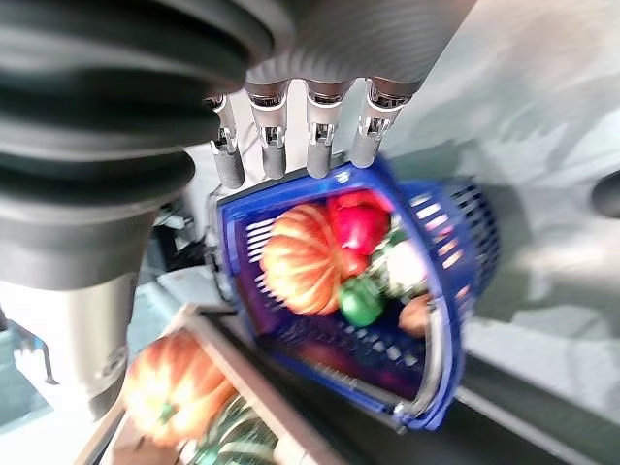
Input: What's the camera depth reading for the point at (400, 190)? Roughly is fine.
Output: 342 mm, roughly.
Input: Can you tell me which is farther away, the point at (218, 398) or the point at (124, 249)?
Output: The point at (218, 398) is farther.
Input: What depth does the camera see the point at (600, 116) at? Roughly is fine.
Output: Looks like 494 mm.
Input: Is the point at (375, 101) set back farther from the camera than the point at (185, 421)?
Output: No
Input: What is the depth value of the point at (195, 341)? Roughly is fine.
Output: I'd estimate 621 mm.
